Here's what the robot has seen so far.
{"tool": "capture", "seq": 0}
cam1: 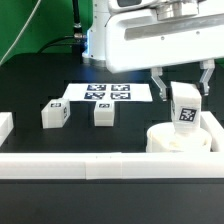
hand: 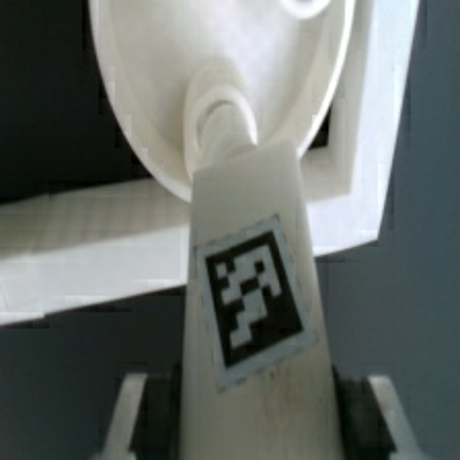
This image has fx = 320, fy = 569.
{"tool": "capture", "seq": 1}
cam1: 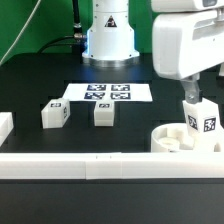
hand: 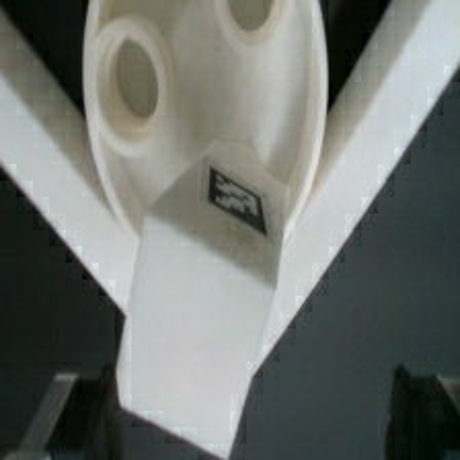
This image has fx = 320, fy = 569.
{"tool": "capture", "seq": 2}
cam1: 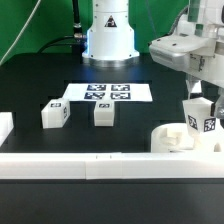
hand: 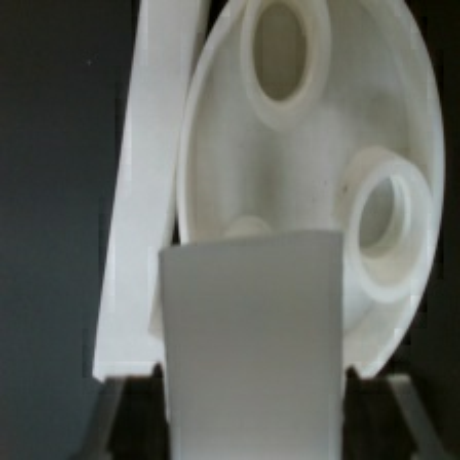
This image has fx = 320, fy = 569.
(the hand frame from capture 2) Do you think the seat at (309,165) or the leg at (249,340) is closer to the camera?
The leg.
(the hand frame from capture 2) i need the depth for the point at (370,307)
0.146 m.
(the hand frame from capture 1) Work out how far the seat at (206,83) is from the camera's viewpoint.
0.155 m.
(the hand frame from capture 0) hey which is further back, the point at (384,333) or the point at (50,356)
The point at (384,333).
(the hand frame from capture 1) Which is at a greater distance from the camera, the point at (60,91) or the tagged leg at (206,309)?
The point at (60,91).
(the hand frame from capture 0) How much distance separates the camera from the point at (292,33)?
0.151 m.
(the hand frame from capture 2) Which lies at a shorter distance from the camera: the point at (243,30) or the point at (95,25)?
The point at (243,30).
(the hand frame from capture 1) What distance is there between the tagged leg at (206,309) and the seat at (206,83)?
0.087 m.
